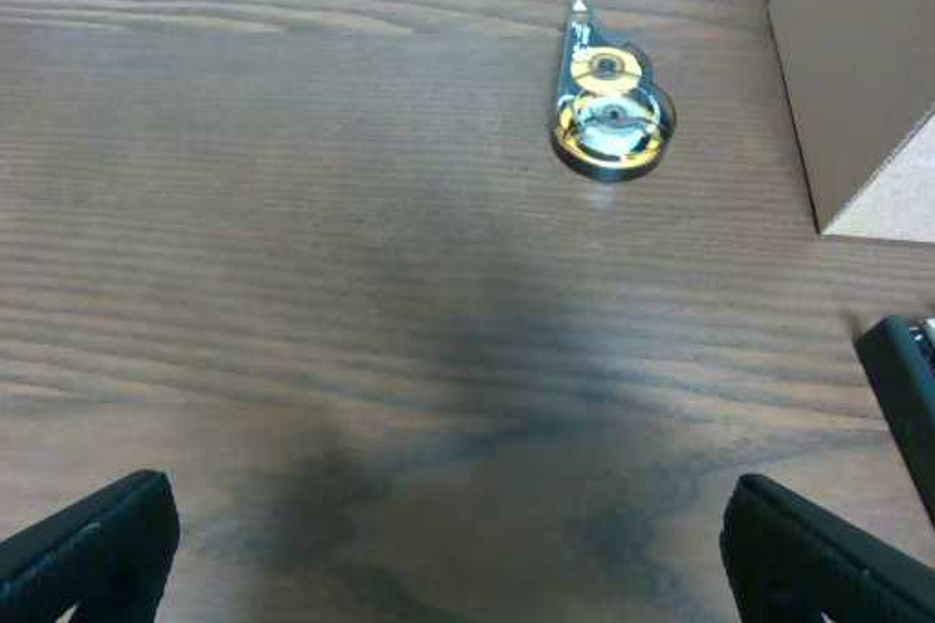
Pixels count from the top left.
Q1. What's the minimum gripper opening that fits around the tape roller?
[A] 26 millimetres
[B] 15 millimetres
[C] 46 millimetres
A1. C

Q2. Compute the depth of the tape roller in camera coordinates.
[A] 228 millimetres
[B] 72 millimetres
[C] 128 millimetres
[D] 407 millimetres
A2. A

